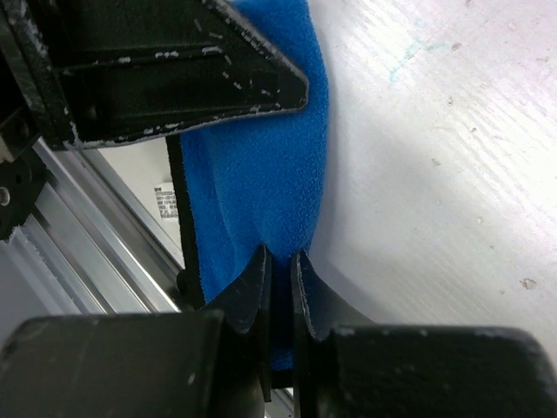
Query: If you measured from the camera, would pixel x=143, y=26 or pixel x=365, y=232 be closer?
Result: Pixel x=143, y=26.
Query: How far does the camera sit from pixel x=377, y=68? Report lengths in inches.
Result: 5.6in.
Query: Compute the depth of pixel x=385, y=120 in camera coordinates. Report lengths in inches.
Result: 5.6in.
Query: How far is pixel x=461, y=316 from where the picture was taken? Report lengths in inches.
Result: 5.5in.
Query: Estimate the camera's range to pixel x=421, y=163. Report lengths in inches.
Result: 5.5in.
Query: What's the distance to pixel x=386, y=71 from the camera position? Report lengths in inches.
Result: 5.5in.
